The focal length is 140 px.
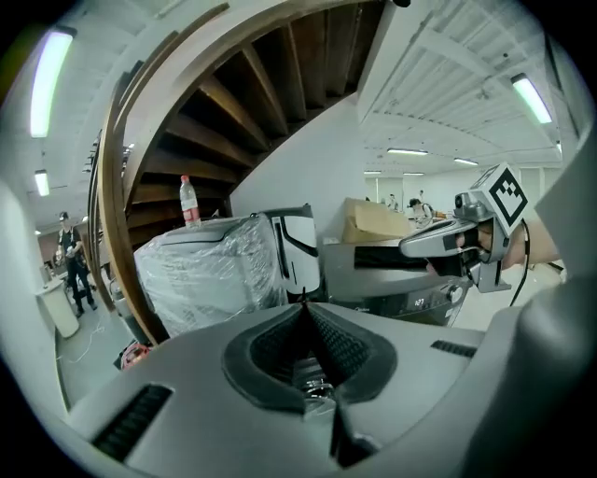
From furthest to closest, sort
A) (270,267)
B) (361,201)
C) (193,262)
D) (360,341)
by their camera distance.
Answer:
(361,201) > (270,267) > (193,262) > (360,341)

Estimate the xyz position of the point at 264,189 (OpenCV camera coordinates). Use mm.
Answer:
(-429, -578, 1675)

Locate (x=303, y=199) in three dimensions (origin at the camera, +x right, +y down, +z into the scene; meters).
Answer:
(0.058, -0.448, 1.708)

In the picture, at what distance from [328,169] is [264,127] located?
860 millimetres

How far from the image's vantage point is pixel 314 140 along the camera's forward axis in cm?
146.8

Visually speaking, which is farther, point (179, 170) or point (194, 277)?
point (179, 170)

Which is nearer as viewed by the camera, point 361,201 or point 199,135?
point 199,135

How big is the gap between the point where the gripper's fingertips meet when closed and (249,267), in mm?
447

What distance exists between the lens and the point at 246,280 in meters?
0.503

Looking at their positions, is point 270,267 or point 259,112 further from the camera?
point 259,112

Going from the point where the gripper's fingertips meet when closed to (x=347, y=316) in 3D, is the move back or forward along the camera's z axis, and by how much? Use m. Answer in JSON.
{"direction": "back", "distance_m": 0.034}

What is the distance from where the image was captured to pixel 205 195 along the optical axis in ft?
4.350

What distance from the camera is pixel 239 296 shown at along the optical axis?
49.0 centimetres

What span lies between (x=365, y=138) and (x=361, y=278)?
361.0 centimetres

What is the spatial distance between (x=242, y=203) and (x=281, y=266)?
1021mm

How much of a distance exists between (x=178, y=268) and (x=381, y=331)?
601 millimetres

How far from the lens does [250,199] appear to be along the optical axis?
172.3 centimetres

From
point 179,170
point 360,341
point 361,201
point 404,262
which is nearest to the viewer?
point 360,341

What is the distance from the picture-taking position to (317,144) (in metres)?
1.485

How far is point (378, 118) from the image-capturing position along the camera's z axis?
1768mm

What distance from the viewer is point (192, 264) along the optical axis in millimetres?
416

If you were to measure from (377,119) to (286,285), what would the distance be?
2878 mm

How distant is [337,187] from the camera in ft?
5.438

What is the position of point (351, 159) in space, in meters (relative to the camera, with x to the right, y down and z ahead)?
(0.642, -0.938, 1.547)

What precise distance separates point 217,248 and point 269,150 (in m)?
1.477

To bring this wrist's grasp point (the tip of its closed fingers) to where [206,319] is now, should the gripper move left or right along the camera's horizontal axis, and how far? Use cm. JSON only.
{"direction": "left", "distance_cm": 37.7}

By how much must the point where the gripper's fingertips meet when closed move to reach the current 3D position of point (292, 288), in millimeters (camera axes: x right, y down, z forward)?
(-72, 468, 1229)
